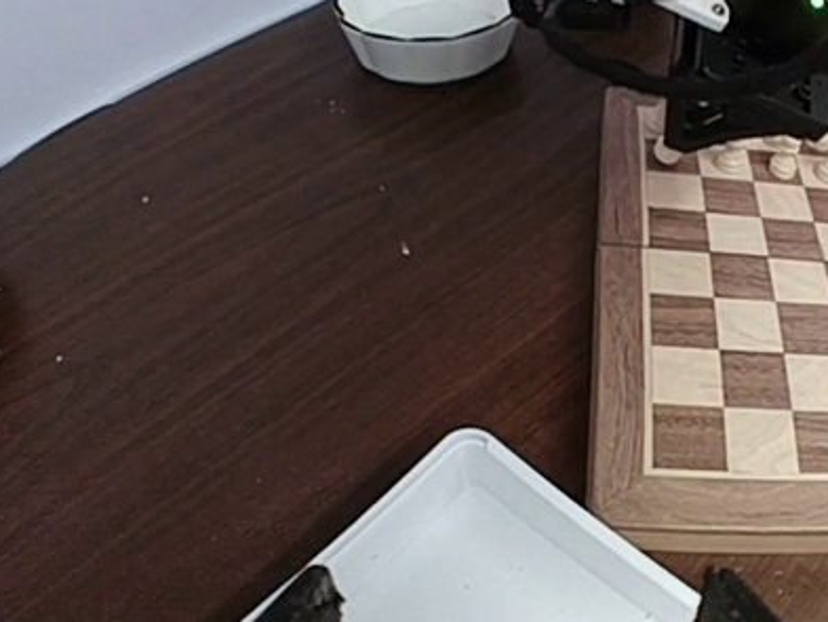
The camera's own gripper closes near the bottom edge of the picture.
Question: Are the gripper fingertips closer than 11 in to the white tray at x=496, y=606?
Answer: yes

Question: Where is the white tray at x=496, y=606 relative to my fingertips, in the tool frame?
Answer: left by 0.3 in / down by 5.5 in / forward by 4.0 in

